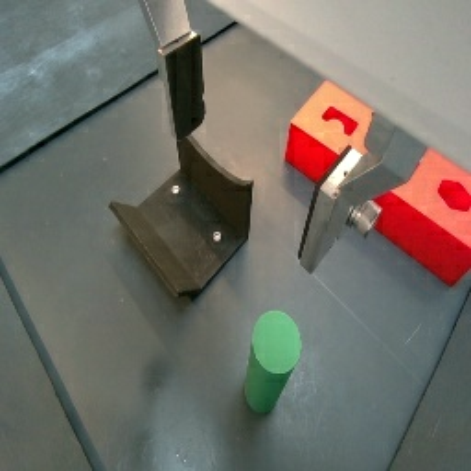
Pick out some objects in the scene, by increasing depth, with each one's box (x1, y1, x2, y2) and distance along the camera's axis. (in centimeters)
- green cylinder: [245, 311, 302, 414]; 18.9 cm
- red block: [285, 83, 471, 285]; 29.8 cm
- black plastic bracket: [110, 138, 254, 296]; 34.7 cm

